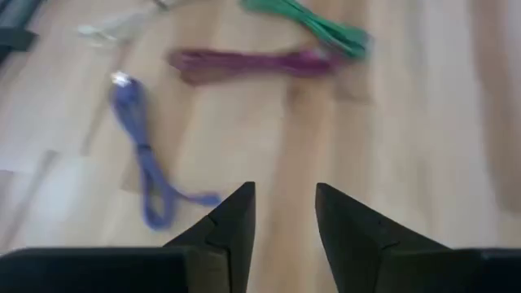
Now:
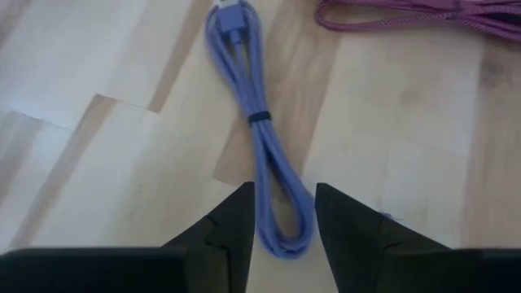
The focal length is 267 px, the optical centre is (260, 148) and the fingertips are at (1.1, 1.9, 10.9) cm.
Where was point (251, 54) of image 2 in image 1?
[140, 110]
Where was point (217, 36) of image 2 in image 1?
[118, 103]
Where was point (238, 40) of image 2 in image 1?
[132, 103]
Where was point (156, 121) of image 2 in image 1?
[84, 162]
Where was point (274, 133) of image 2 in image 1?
[153, 157]
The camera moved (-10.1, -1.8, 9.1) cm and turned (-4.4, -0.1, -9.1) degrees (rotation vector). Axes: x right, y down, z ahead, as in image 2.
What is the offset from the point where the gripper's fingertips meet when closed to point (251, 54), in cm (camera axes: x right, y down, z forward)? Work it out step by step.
Same point in image 1: (140, 110)
Lens distortion: small
Corrected for the turn = (140, 110) rotated by (4.4, 0.1, 9.1) degrees = (148, 70)
Disparity in x = 148 - 251 = -103 px
Pixels from centre = 148 - 260 = -112 px
Depth = (focal length * move right - pixels from centre * move ahead) / disparity = (267 * (-10.1) - (-112) * 9.1) / (-103) = (-2696.7 - (-1019.2)) / (-103) = -1677.5 / (-103) = 16.3 cm
Right of the camera = (x - centre x) * depth / focal length = (251 - 260) * 16.3 / 267 = -0.5 cm
Down from the camera = (y - centre y) * depth / focal length = (54 - 148) * 16.3 / 267 = -5.7 cm
Offset = (right, down, depth) - fingertips = (-0.5, -5.7, 16.3) - (1.1, 1.9, 10.9) = (-1.6, -7.6, 5.4) cm
Would the fingertips close on that exact spot? no
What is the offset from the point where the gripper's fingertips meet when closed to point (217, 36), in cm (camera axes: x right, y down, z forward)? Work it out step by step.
Same point in image 1: (118, 103)
Lens distortion: small
Corrected for the turn = (118, 103) rotated by (4.4, 0.1, 9.1) degrees = (127, 59)
Disparity in x = 127 - 217 = -90 px
Pixels from centre = 127 - 260 = -133 px
Depth = (focal length * move right - pixels from centre * move ahead) / disparity = (267 * (-10.1) - (-133) * 9.1) / (-90) = (-2696.7 - (-1210.3)) / (-90) = -1486.4 / (-90) = 16.5 cm
Right of the camera = (x - centre x) * depth / focal length = (217 - 260) * 16.5 / 267 = -2.7 cm
Down from the camera = (y - centre y) * depth / focal length = (36 - 148) * 16.5 / 267 = -6.9 cm
Offset = (right, down, depth) - fingertips = (-2.7, -6.9, 16.5) - (1.1, 1.9, 10.9) = (-3.8, -8.8, 5.6) cm
Would the fingertips close on that exact spot? no
